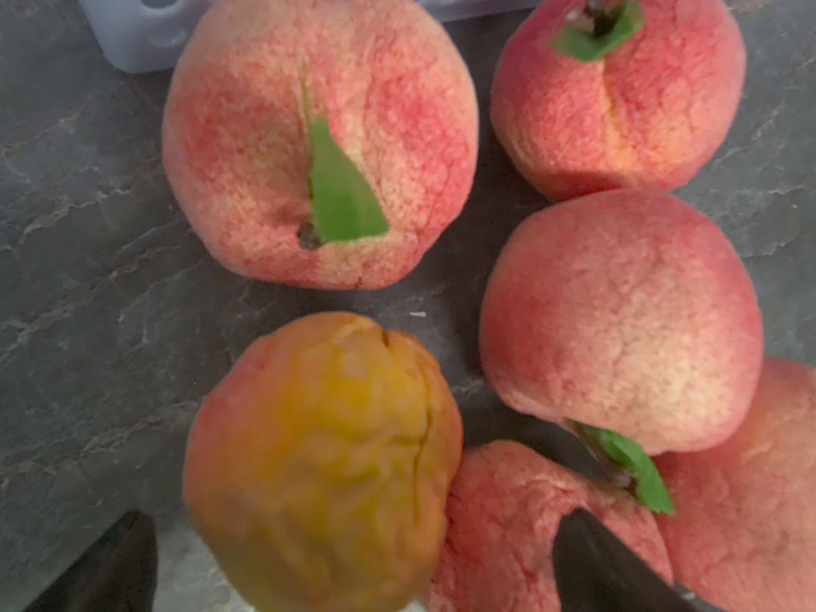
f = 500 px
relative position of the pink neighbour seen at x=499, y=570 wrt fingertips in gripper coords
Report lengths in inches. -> 1.3 right; 0.9 down; 0.3 forward
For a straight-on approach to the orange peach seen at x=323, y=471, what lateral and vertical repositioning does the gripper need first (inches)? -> 0.2 left; 0.6 up
